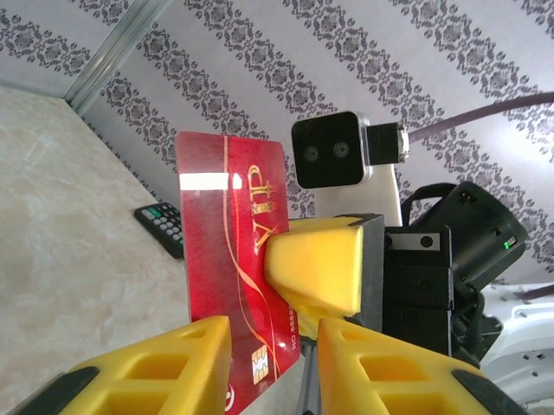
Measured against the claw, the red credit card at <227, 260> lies left.
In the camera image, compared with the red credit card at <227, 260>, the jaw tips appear lower.
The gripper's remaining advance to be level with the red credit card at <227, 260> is 0.014 meters.
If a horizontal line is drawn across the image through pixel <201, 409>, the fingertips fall above it.
